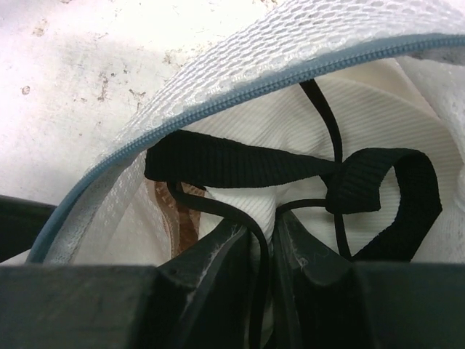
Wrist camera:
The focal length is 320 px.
Prompt: Is the zipper at (381,49) lost if only the right half of the frame is kept?
Response: no

Prompt: Which direction, left or right, would you tug the zipper at (381,49) to get it nearer the middle of the image?
Response: left

Prompt: If the image were mistakenly rotated a full 360 degrees, which side of centre would the laundry bag at (381,115) land on, right or left?
Response: right

